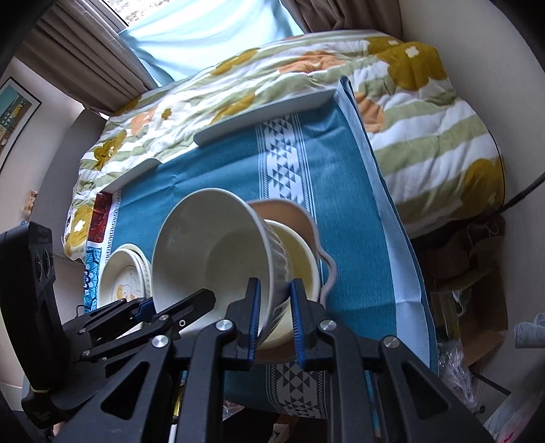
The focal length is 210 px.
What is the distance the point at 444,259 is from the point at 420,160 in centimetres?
44.5

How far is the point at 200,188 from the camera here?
0.32 m

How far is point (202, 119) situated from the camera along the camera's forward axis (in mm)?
697

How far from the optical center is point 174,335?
0.309 feet

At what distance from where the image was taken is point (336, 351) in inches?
2.43

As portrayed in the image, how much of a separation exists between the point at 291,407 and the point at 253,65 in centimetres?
105.8

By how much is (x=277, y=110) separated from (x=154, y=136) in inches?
31.75

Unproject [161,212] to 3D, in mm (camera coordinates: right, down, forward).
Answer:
(-199, -36, 336)

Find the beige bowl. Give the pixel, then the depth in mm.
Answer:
(290, 215), 179 mm

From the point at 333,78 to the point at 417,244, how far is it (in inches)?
25.50

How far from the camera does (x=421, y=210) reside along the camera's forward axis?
1.303ft

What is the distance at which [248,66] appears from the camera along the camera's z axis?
698mm

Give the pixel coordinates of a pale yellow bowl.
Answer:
(300, 266)

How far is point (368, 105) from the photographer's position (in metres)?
0.46

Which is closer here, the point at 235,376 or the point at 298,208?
the point at 298,208

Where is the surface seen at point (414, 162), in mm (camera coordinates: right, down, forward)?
(323, -160, 378)

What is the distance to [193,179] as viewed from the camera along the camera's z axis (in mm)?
329

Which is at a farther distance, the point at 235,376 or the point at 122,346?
the point at 235,376

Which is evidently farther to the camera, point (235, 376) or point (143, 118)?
point (143, 118)
